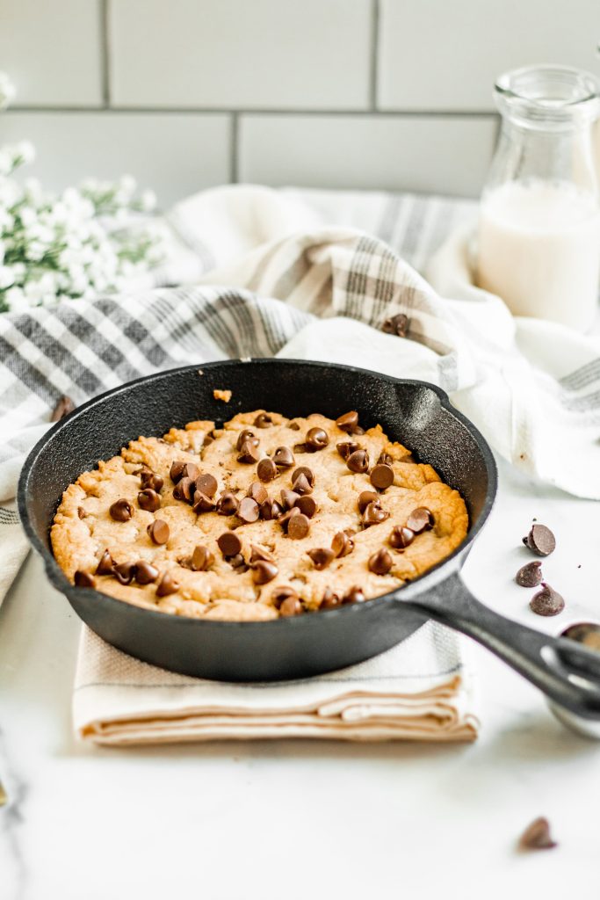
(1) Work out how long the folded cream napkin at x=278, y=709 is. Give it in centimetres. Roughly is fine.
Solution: 16
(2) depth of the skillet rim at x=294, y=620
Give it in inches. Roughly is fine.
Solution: 22
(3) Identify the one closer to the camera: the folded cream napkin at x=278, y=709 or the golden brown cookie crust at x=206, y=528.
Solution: folded cream napkin
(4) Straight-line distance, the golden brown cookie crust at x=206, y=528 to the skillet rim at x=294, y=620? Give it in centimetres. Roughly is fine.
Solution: 12
